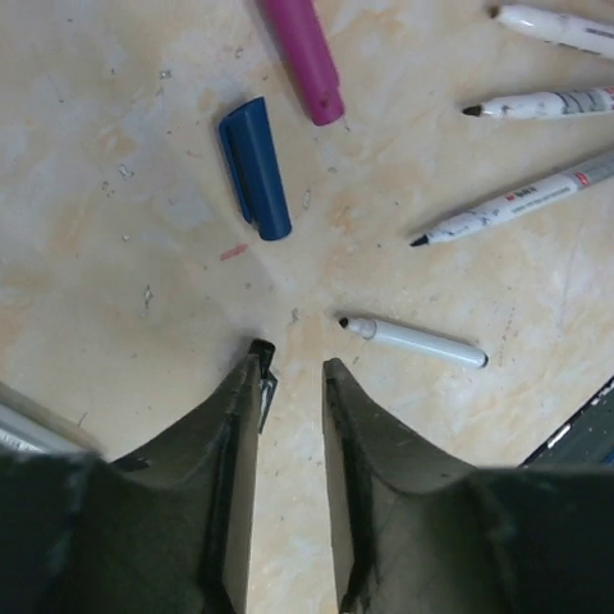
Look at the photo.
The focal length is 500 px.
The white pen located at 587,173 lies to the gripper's right.
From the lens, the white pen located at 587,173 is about eight inches away.
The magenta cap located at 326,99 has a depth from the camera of six inches.
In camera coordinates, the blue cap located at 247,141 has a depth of six inches.
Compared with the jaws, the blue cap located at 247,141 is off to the left.
